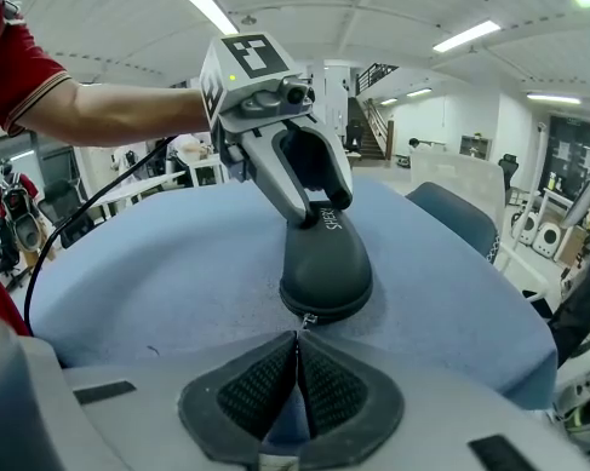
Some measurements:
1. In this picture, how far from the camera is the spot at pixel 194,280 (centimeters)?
18.4 cm, roughly.
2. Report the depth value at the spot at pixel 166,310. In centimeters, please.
That's 14.5 cm.
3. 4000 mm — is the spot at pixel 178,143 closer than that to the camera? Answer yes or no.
Yes
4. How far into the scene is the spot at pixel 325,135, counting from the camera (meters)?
Looks like 0.178 m.
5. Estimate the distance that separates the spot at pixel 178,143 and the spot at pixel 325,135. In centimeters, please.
It comes to 304.1 cm.
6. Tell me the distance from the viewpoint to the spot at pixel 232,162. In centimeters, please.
19.5 cm from the camera.
